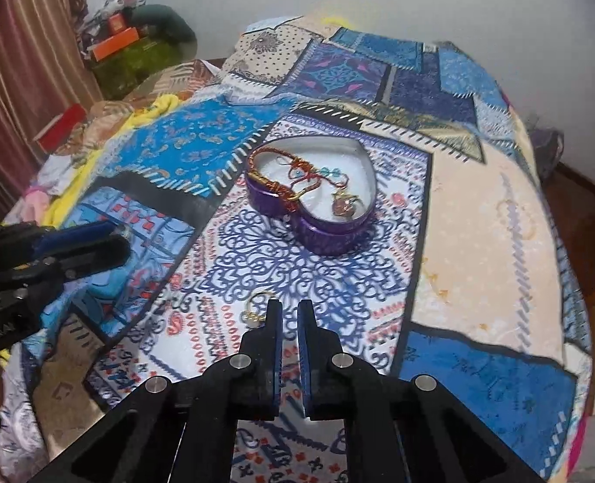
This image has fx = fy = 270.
Question: How far is point (410, 401) away from point (245, 454), in millimeters? Reply in plain English.
Answer: Approximately 87mm.

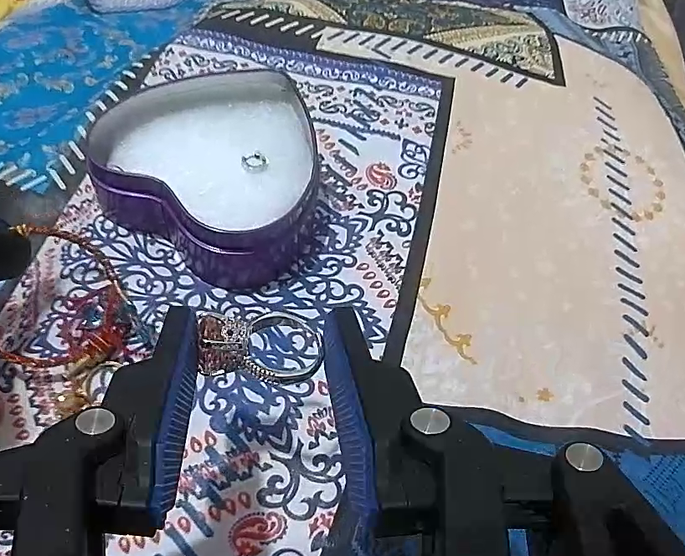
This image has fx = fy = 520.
Question: How far is point (409, 385) away from point (342, 46), in millimeters? Reply in plain English.
Answer: Approximately 249mm.

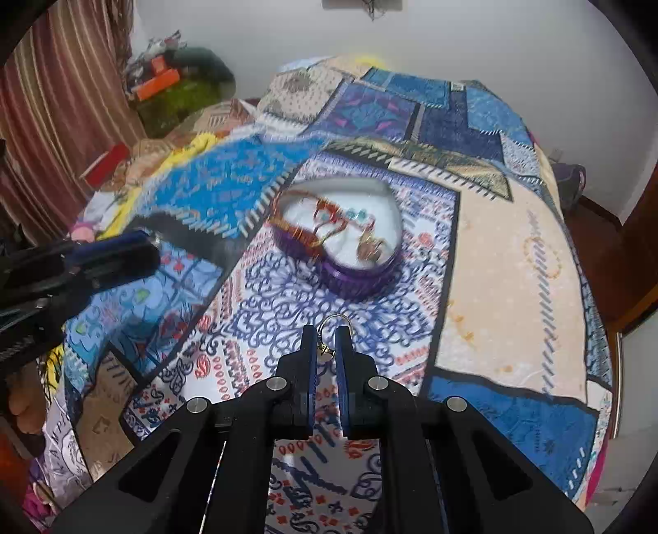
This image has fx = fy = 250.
Question: How far is point (287, 325) away from point (279, 190), in millimeters? Reply in plain English.
Answer: Approximately 143mm.

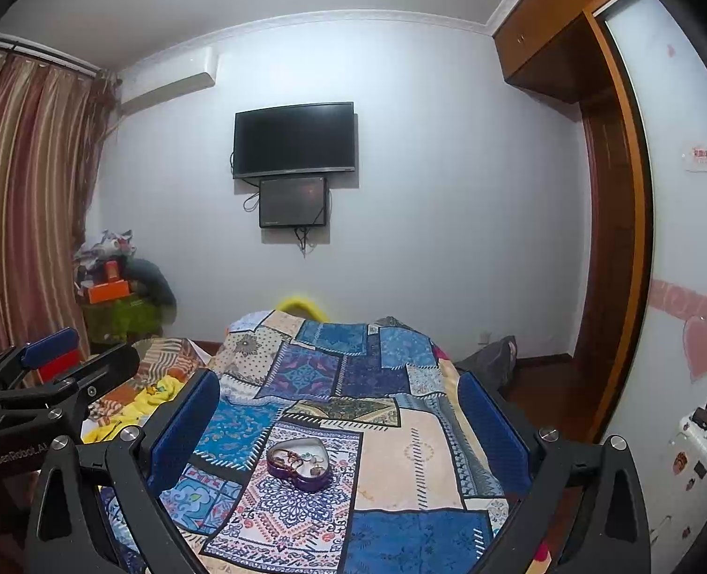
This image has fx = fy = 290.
Question: How far is point (322, 93) away from point (317, 278), in millimeters? Reply in plain English.
Answer: Approximately 1158mm.

